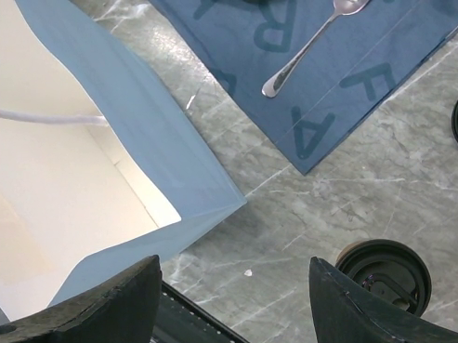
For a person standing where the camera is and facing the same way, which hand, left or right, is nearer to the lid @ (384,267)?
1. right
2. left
1

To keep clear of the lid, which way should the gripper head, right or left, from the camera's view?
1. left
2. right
1

